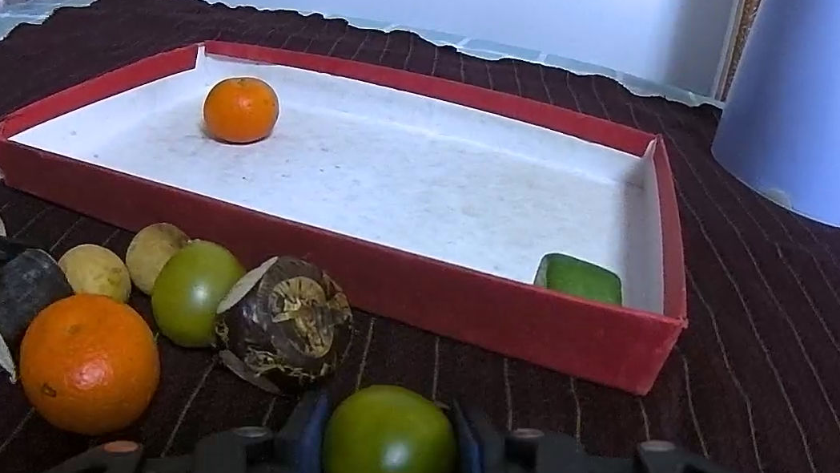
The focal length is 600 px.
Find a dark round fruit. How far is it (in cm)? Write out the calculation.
Location: (286, 334)
Edge pixels: (242, 377), (327, 275)
Apparent size = sqrt((327 - 242)^2 + (377 - 275)^2) = 133 px
Actual size ≈ 3.9 cm
Depth = focal length * actual size / apparent size = 600 * 3.9 / 133 = 17.6 cm
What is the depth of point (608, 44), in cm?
79.4
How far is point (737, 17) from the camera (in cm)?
60.9
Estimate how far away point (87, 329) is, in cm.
14.6
